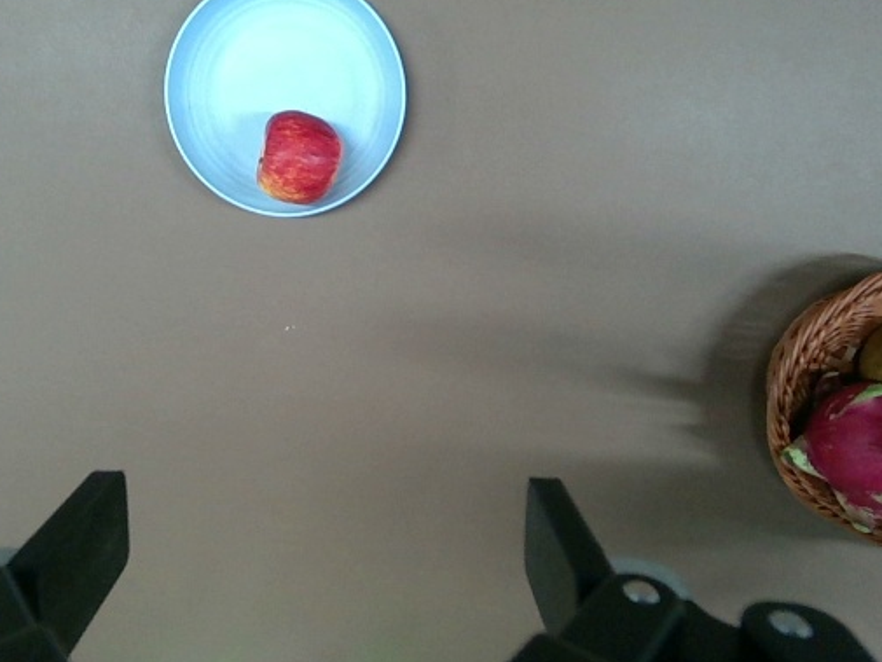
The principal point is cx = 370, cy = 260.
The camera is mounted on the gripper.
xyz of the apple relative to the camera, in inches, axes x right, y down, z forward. (-2.1, -3.1, 20.2)
